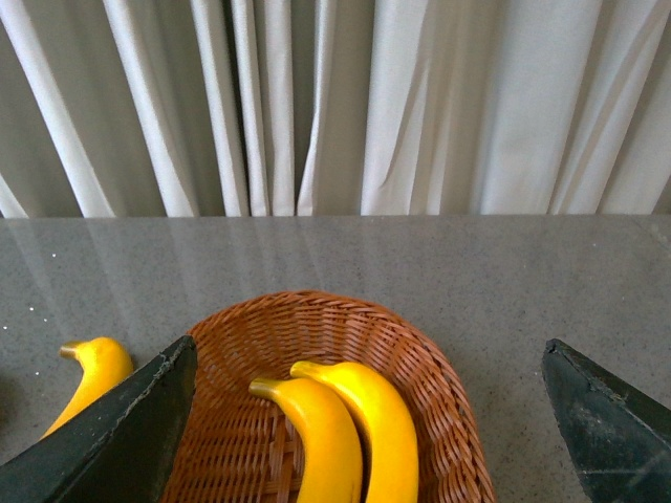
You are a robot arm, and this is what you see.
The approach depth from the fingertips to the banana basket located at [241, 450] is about 4.9 inches.
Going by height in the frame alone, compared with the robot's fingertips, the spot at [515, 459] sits lower.
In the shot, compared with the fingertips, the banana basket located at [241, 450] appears lower.
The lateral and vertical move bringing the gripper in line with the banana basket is 3.2 inches to the left and 8.6 inches down.
